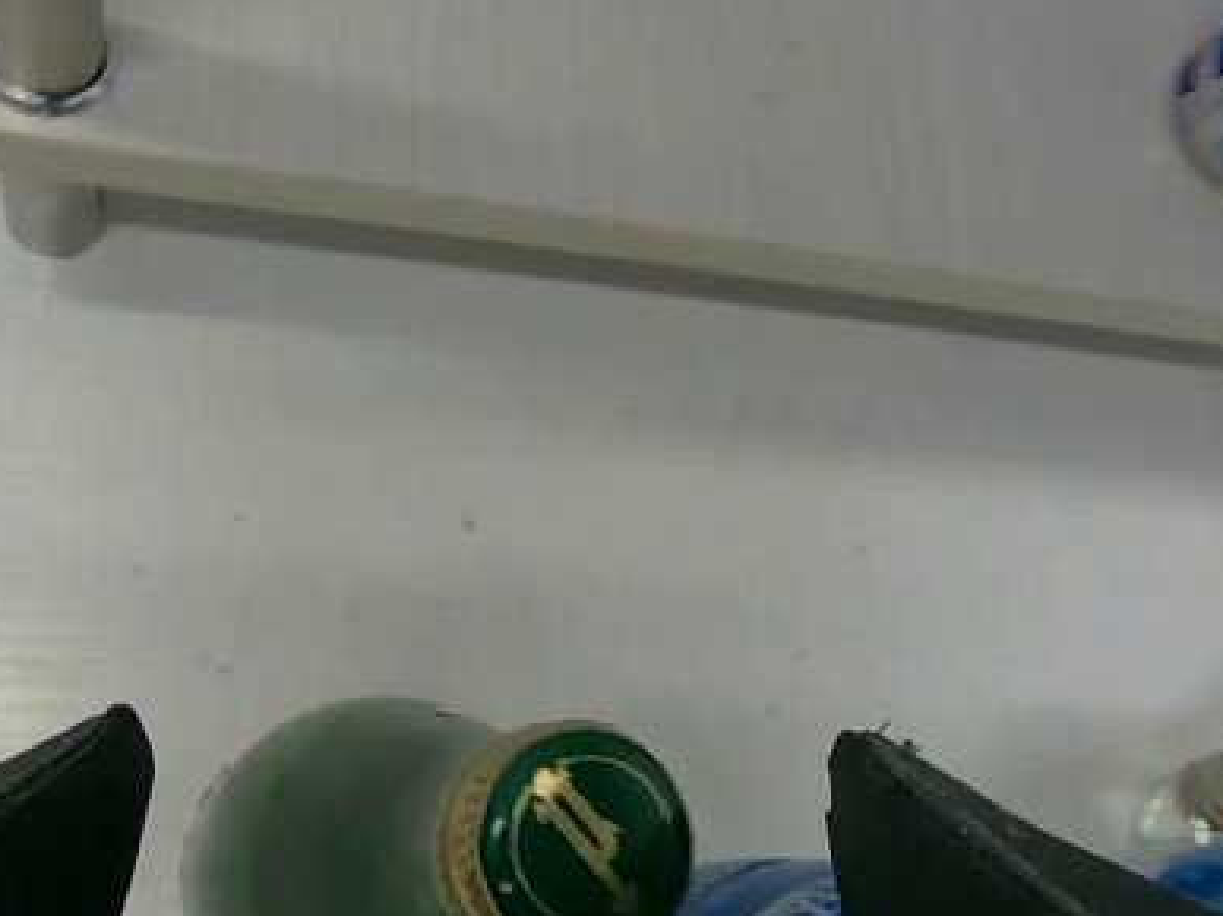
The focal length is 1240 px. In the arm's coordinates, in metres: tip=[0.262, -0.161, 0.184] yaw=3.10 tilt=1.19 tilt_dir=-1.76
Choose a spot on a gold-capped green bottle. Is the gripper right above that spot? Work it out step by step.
Gold-capped green bottle: at (314, 882)
Going straight down, the gripper lands at: (483, 751)
Gap right in the image ≈ -0.009 m
Gap up in the image ≈ -0.012 m
Image right, in the arm's axes = (cos(yaw), sin(yaw)) = (cos(3.10), sin(3.10)) = (-0.999, 0.042)
Image up, in the arm's axes = (-sin(yaw), cos(yaw)) = (-0.042, -0.999)
Move = gap right × image right + gap up × image up = -0.009 × (-0.999, 0.042) + (-0.012) × (-0.042, -0.999) = (0.009, 0.012) m
Goal = tip + move = (0.262, -0.161) + (0.009, 0.012) = (0.271, -0.149) m
Distance to move = √(0.009² + 0.012²) = 0.015 m
Lined up (within 0.02 m)? 0.015 < 0.02, so yes
